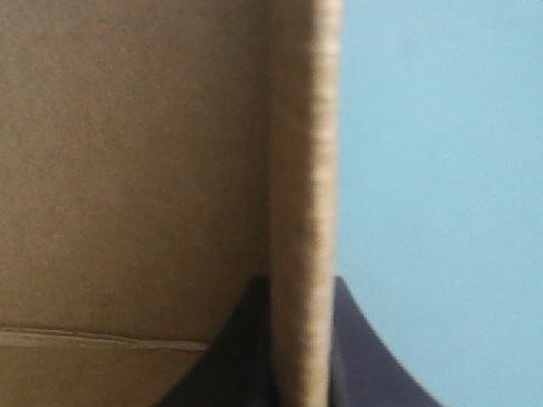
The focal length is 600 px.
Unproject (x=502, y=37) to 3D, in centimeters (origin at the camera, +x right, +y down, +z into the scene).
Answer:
(18.5, -13.3, 47.4)

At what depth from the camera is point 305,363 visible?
0.084 metres

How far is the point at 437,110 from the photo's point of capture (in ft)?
1.466

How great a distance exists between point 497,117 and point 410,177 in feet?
0.302

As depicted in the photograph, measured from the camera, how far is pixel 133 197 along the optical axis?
0.572ft

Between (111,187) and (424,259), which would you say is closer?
(111,187)

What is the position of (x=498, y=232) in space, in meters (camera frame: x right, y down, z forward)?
(0.164, 0.021, 0.436)

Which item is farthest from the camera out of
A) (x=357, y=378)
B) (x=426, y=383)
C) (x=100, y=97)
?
(x=426, y=383)

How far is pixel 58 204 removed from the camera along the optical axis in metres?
0.175

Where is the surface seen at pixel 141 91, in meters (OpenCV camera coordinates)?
(-0.036, -0.031, 0.167)

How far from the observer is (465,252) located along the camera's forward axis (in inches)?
16.80

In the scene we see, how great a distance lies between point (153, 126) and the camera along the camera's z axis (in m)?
0.169

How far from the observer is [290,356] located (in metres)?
0.087

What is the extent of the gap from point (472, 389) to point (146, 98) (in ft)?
1.076

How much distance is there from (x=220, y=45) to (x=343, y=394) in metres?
0.110

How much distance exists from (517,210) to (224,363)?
1.321 feet

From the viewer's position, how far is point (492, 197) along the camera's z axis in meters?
0.441

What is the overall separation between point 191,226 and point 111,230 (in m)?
0.023

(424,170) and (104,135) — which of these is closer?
(104,135)

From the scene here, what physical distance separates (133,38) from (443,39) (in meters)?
0.354

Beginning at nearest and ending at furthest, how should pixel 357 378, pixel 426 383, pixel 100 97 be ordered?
1. pixel 357 378
2. pixel 100 97
3. pixel 426 383

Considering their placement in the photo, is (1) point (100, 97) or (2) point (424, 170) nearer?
(1) point (100, 97)

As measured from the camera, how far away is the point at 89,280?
0.181 m
